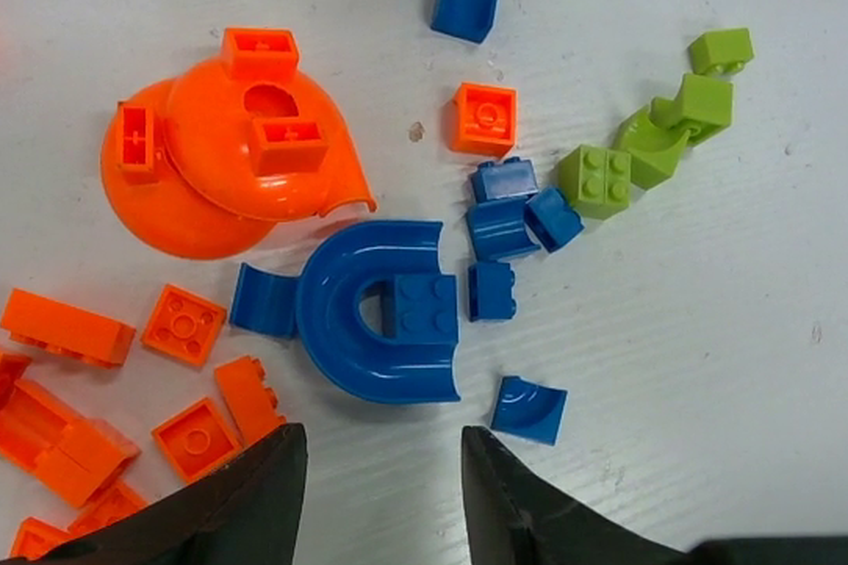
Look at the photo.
(1) Hey, the gripper's getting a bit close to the tiny blue brick seen at (556, 223) — which way should it scoot sideways to back off?
1) left
2) right
Solution: 1) left
(2) Relative to the tiny blue brick seen at (556, 223), how far left/right, up/down and forward/back is the lime green brick seen at (593, 174), using the camera's directions?
Solution: right: 1.0 centimeters, then up: 1.3 centimeters, then back: 0.2 centimeters
